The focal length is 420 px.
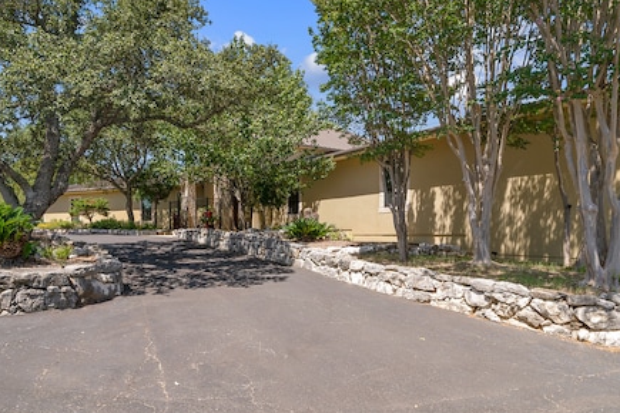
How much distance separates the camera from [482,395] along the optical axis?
359 cm

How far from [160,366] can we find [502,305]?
481cm

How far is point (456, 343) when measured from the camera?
502 centimetres

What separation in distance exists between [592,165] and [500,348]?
4.42 meters

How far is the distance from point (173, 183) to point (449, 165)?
52.6 feet

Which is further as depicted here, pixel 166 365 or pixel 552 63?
pixel 552 63

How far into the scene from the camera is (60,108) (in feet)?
29.0

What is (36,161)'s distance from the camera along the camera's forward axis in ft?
64.0

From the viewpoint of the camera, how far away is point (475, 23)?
326 inches

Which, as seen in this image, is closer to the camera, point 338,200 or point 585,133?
point 585,133

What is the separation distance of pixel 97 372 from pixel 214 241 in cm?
1289

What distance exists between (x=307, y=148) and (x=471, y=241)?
678cm

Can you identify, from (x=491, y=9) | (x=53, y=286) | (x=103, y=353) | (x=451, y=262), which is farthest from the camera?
(x=451, y=262)

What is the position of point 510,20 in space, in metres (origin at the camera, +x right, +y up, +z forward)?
(3.80, 3.49, 8.25)

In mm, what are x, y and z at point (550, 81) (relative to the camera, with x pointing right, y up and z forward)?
(3685, 1887, 6617)

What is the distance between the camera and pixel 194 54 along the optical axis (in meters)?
9.30

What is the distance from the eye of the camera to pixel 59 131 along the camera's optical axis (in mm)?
11050

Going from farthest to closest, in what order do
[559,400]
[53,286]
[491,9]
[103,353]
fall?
[491,9] > [53,286] > [103,353] > [559,400]

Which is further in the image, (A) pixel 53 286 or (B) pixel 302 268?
(B) pixel 302 268

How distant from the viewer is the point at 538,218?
1058cm

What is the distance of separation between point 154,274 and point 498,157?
815 centimetres

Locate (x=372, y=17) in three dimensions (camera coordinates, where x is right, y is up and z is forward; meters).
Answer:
(1.22, 3.68, 8.51)

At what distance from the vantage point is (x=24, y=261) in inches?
302
